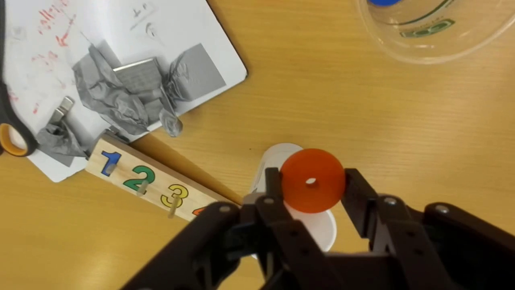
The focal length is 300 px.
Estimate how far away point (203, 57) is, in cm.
28.8
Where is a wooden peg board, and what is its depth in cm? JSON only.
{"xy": [136, 169], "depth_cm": 33.6}
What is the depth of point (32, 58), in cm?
30.2
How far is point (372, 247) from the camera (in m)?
0.128
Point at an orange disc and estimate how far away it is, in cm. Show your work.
Pixel: (312, 169)
Opposite edges: (311, 148), (315, 212)
Apparent size = sqrt((315 - 311)**2 + (212 - 148)**2) = 64 px
True size ~ 3.5 cm
Distance = focal length * true size / apparent size = 300 * 3.5 / 64 = 16.4 cm
